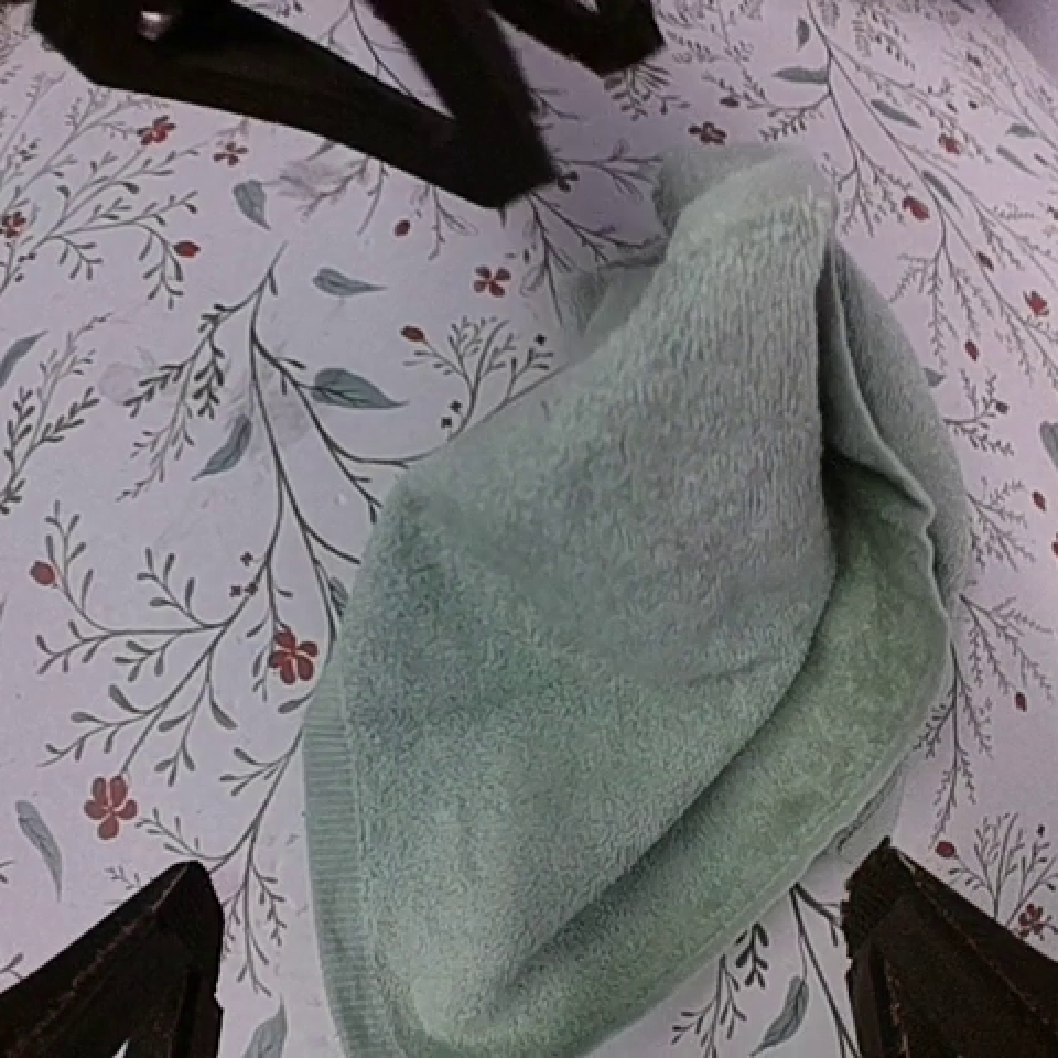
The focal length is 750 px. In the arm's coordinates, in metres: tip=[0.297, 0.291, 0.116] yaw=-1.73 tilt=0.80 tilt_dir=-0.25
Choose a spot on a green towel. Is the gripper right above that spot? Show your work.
Green towel: at (638, 662)
Where the gripper would land: (498, 851)
Gap right in the picture ≈ 0.037 m
Gap up in the picture ≈ 0.049 m
Picture right, in the arm's axes = (cos(yaw), sin(yaw)) = (cos(-1.73), sin(-1.73)) = (-0.159, -0.987)
Picture up, in the arm's axes = (-sin(yaw), cos(yaw)) = (0.987, -0.159)
Move = gap right · picture right + gap up · picture up = 0.037 · (-0.159, -0.987) + 0.049 · (0.987, -0.159) = (0.042, -0.044) m
New position = tip + move = (0.297, 0.291) + (0.042, -0.044) = (0.339, 0.247) m
Length of the move = √(0.042² + (-0.044)²) = 0.061 m
Lined up (within 0.02 m)? 0.061 ≥ 0.02, so no
